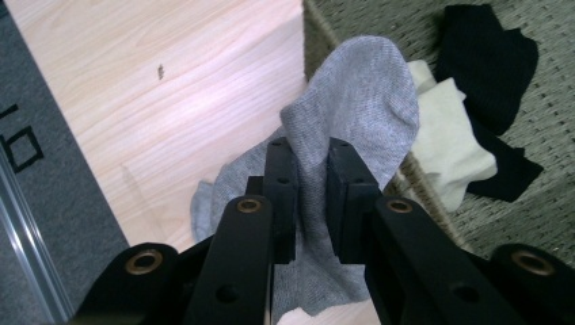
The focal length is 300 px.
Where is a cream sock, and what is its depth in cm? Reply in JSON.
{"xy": [445, 145], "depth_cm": 24.7}
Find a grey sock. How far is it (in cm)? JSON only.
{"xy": [360, 87], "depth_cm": 13.3}
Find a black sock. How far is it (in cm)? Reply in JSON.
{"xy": [488, 61], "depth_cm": 25.8}
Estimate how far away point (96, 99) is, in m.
0.30
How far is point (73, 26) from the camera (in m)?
0.31
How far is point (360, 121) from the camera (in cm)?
13.8
